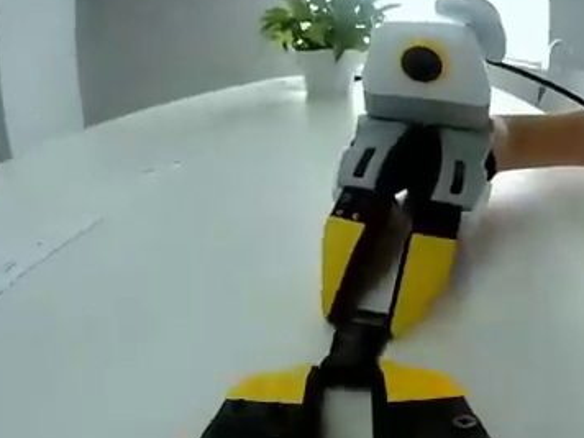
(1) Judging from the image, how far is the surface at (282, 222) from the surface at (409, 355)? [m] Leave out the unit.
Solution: 0.135
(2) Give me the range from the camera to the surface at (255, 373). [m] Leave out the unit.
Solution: 0.127
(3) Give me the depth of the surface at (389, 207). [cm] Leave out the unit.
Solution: 18.6
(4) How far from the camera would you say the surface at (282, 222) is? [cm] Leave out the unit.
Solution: 24.0
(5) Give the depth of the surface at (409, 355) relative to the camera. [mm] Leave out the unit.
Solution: 127
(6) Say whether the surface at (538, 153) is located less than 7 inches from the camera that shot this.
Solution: No.
